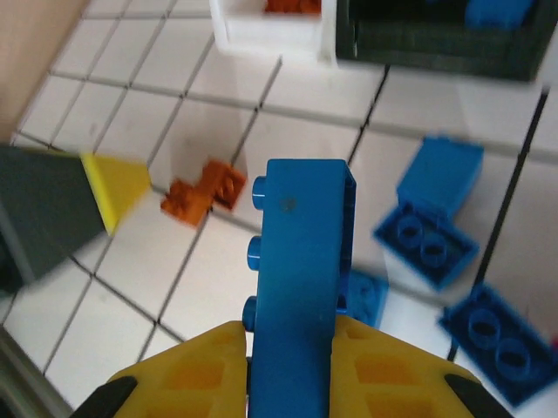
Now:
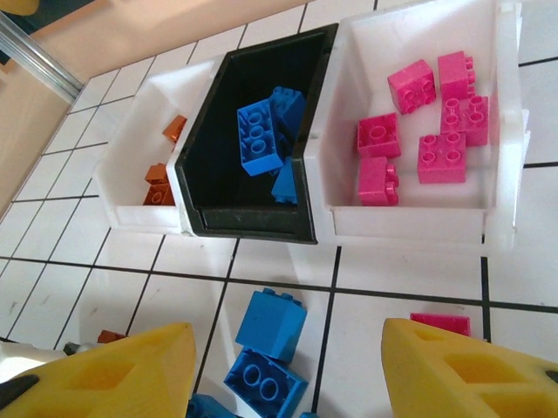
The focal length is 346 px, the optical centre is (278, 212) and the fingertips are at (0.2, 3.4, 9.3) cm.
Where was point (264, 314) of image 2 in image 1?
[442, 163]
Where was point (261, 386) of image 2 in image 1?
[423, 247]
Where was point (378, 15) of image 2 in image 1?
out of view
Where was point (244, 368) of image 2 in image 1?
[398, 225]
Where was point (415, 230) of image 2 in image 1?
out of view
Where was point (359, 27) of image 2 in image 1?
out of view
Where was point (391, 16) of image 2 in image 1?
out of view
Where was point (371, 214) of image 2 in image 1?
out of view
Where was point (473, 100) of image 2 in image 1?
out of view
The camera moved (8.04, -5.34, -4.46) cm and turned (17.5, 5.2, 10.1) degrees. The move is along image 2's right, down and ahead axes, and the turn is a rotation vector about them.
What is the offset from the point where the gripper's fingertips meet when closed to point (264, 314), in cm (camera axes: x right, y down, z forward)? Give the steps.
In image 1: (442, 163)
Lens distortion: small
Without the rotation = (442, 163) rotated by (-17.5, -5.2, -10.1) degrees = (403, 245)
Parallax in x = 403 - 264 = 139 px
Pixels from centre = 403 - 278 = 125 px
Depth = (focal length · move right - pixels from centre · move ahead) / parallax = (346 · 8.04 - 125 · (-4.46)) / 139 = (2781.84 - (-557.5)) / 139 = 3339.34 / 139 = 24.0 cm
Right of the camera = (x - centre x) · depth / focal length = (264 - 278) · 24.0 / 346 = -1.0 cm
Down from the camera = (y - centre y) · depth / focal length = (314 - 212) · 24.0 / 346 = 7.1 cm
Offset = (right, down, depth) - fingertips = (-1.0, 7.1, 24.0) - (0.2, 3.4, 9.3) = (-1.2, 3.7, 14.7) cm
Would the fingertips close on that exact spot? no
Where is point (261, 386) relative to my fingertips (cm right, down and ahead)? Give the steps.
In image 1: (423, 247)
Lens distortion: small
Without the rotation = (423, 247) rotated by (-17.5, -5.2, -10.1) degrees = (409, 332)
Parallax in x = 409 - 261 = 148 px
Pixels from centre = 409 - 278 = 131 px
Depth = (focal length · move right - pixels from centre · move ahead) / parallax = (346 · 8.04 - 131 · (-4.46)) / 148 = (2781.84 - (-584.26)) / 148 = 3366.1 / 148 = 22.7 cm
Right of the camera = (x - centre x) · depth / focal length = (261 - 278) · 22.7 / 346 = -1.1 cm
Down from the camera = (y - centre y) · depth / focal length = (386 - 212) · 22.7 / 346 = 11.4 cm
Offset = (right, down, depth) - fingertips = (-1.1, 11.4, 22.7) - (0.2, 3.4, 9.3) = (-1.3, 8.0, 13.4) cm
Would the fingertips close on that exact spot? no
